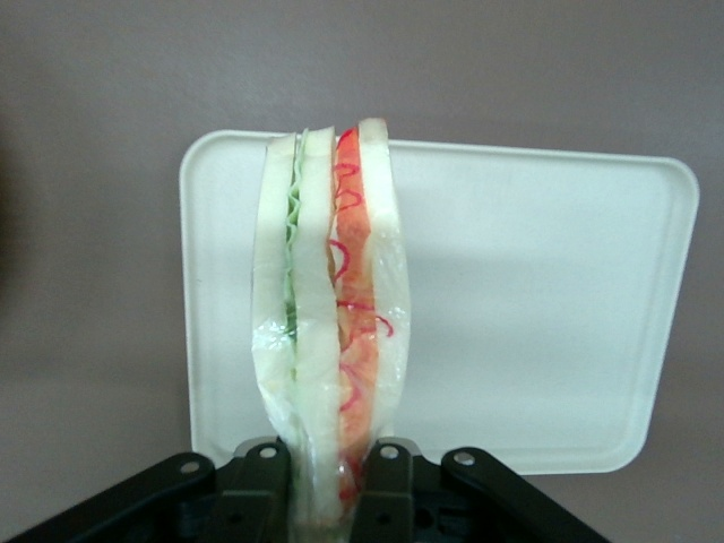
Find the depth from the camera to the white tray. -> Seen from the camera, the white tray lies at a depth of 13.6 inches.
